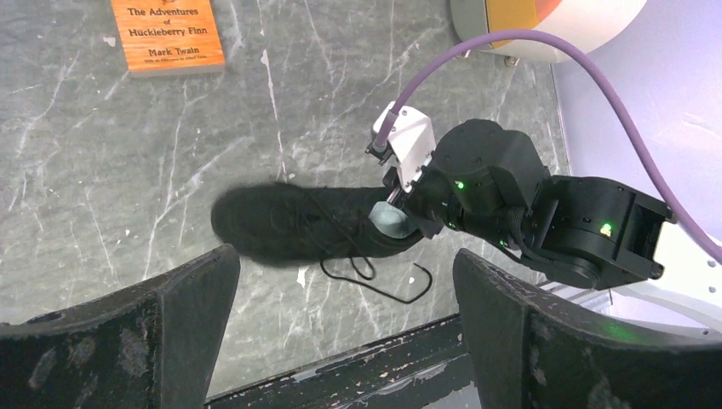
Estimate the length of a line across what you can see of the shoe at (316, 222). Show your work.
True size ≈ 10.3 cm
Edges: (316, 187), (316, 262)
Size in the image = 262 - 187 = 75 px
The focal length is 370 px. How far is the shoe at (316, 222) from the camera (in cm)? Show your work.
Distance from the camera = focal length · true size / size in the image = 370 · 10.3 / 75 = 50.8 cm
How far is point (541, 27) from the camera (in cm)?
50.3
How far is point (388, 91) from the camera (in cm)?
58.5
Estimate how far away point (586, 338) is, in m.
0.062
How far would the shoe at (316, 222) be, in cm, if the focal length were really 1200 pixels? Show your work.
Distance from the camera = focal length · true size / size in the image = 1200 · 10.3 / 75 = 164.8 cm
